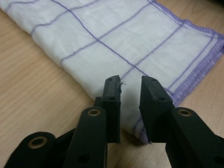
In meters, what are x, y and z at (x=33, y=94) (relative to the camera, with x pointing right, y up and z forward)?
(-0.061, -0.008, 0.119)

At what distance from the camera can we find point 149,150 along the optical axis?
0.10 m

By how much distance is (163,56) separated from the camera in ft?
0.47

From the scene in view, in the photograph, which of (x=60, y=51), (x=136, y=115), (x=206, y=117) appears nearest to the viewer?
(x=136, y=115)

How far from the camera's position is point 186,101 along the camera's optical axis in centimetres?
12.4

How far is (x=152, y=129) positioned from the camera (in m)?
0.07

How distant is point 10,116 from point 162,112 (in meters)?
0.10

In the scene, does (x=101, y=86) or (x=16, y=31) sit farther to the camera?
(x=16, y=31)

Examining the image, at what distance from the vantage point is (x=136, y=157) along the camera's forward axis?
0.10 m

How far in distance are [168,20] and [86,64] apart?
0.11 m

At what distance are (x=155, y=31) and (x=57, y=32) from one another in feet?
0.33

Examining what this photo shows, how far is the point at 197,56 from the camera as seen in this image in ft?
0.48

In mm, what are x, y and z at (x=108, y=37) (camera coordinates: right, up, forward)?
(-3, 47, 154)

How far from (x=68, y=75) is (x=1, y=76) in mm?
53

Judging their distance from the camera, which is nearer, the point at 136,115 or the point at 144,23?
the point at 136,115

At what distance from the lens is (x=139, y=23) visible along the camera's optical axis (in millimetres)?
166

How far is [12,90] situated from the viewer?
120mm
